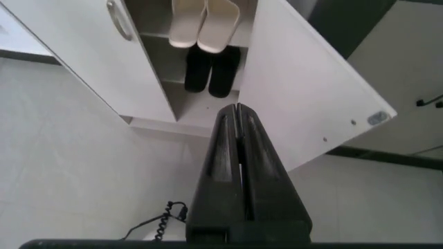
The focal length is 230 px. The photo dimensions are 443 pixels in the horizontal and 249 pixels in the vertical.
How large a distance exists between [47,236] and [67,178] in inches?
8.35

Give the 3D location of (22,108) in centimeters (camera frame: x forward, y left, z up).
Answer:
(100.8, 89.4, 7.3)

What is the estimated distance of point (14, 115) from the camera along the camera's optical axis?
39.32 inches

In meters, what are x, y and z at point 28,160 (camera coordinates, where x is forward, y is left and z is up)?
(0.924, 0.794, -0.151)

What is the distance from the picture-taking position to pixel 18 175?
2.977 ft

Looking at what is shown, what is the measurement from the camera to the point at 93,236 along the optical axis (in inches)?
32.89

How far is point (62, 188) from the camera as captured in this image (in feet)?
2.898

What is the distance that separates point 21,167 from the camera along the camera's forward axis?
3.008 ft

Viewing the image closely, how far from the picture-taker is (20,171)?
91.1 cm

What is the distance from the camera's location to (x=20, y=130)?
3.197 ft

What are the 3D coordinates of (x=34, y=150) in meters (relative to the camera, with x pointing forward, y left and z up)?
(0.938, 0.783, -0.109)

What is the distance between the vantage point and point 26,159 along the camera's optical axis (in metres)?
0.926

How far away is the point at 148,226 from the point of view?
848mm
